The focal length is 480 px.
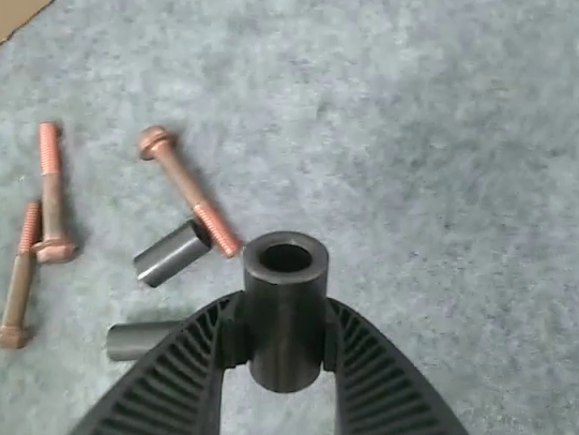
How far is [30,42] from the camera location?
282 mm

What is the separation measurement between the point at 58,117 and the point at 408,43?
18.9cm

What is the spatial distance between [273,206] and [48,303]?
5.07 inches

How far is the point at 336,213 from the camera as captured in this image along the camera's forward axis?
0.233 meters

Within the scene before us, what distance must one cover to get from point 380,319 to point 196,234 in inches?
3.76

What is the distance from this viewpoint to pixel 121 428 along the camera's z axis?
8.1 centimetres

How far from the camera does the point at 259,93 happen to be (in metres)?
0.249

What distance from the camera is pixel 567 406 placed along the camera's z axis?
201mm

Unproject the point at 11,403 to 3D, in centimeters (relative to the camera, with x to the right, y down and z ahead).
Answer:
(-14.3, 9.6, 25.4)

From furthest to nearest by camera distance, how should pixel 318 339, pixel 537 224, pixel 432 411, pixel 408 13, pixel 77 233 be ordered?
1. pixel 77 233
2. pixel 408 13
3. pixel 537 224
4. pixel 318 339
5. pixel 432 411

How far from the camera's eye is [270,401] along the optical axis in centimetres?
22.8

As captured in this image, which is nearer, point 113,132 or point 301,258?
point 301,258

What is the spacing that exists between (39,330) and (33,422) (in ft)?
0.151

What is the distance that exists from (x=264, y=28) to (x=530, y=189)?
15.3 centimetres

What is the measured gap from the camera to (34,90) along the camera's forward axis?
27.7 cm

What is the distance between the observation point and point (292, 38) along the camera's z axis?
0.249 metres

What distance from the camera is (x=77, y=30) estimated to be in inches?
10.87

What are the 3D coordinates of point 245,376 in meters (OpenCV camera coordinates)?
(-0.021, 0.077, 0.232)

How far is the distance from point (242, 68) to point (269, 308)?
17.4 cm

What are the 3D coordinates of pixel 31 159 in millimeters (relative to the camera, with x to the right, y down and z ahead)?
(-140, -32, 271)

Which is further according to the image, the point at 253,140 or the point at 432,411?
the point at 253,140

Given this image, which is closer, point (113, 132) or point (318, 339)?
point (318, 339)

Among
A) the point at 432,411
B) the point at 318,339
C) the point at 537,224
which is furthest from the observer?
the point at 537,224
